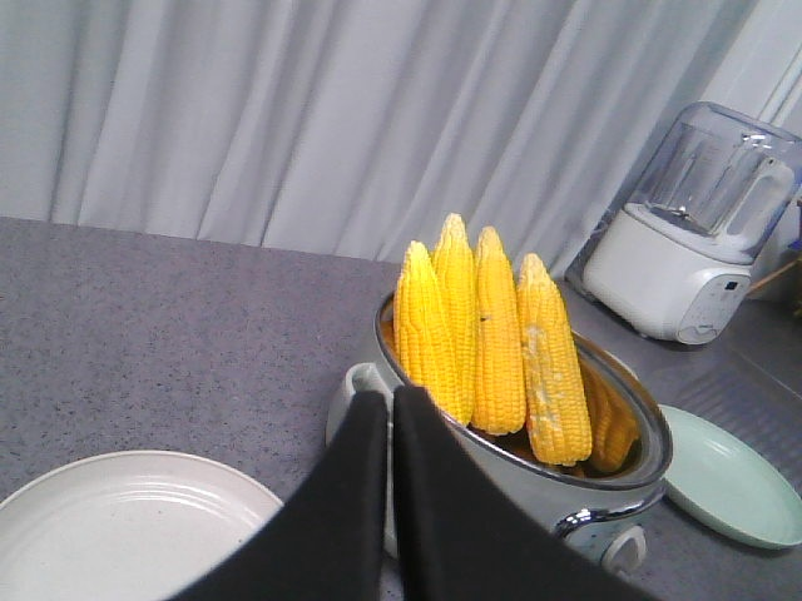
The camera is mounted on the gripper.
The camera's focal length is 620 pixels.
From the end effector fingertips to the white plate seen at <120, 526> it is 33.4 cm.
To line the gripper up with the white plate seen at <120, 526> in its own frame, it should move 15.9 cm to the left and 21.3 cm down.
